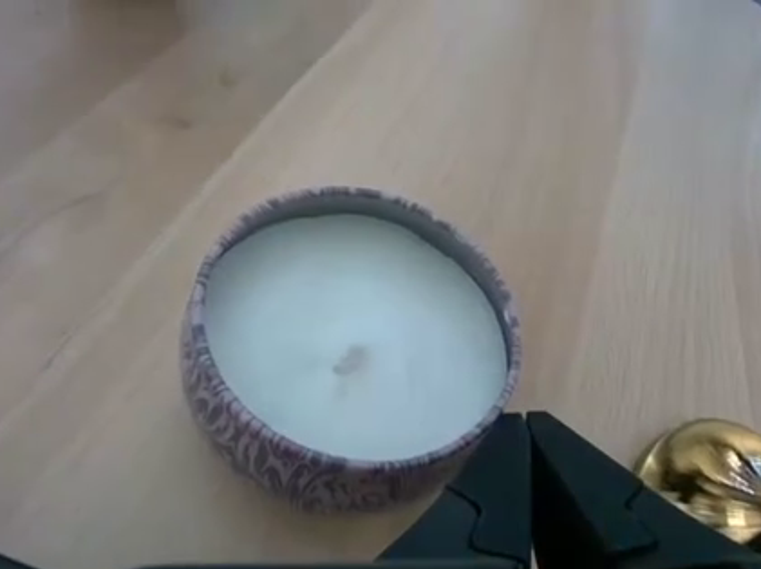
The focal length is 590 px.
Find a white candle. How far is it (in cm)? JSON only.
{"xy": [357, 335], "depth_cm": 10.9}
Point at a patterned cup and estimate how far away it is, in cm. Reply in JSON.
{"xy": [328, 485], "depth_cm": 9.6}
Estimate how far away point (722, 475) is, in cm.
14.8
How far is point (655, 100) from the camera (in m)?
0.24
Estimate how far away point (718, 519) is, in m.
0.14
